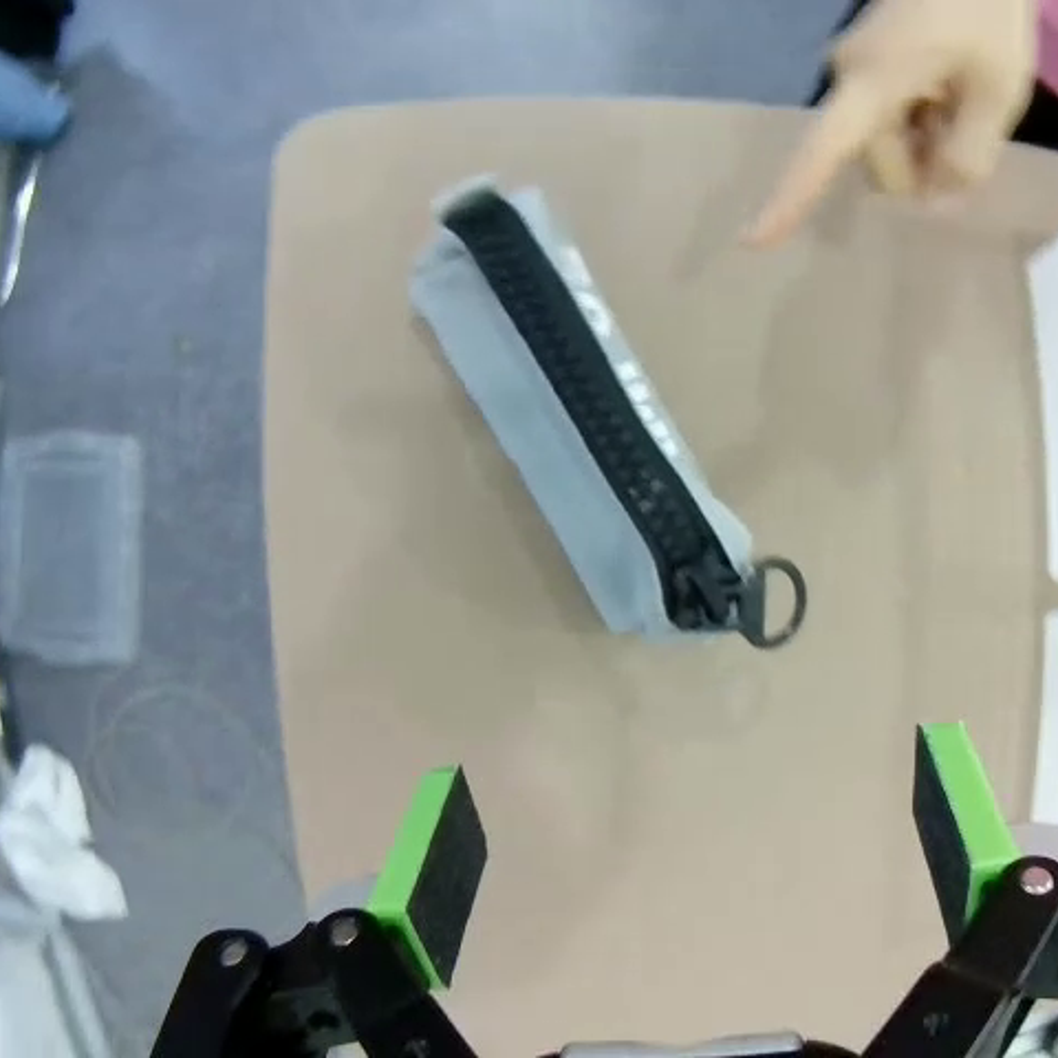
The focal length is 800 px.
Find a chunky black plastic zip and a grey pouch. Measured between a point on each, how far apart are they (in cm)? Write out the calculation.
Chunky black plastic zip: at (706, 596), depth ≈ 32.2 cm
Grey pouch: at (510, 303), depth ≈ 30.4 cm
Gap across the image ≈ 14.0 cm
Depth gap = 32.2 − 30.4 = 1.8 cm
Straight-line distance = √(gap across the image² + depth gap²) = √(14.0² + 1.8²) = 14.1 cm
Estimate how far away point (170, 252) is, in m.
1.227
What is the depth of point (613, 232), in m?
0.399
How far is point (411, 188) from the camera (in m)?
0.387
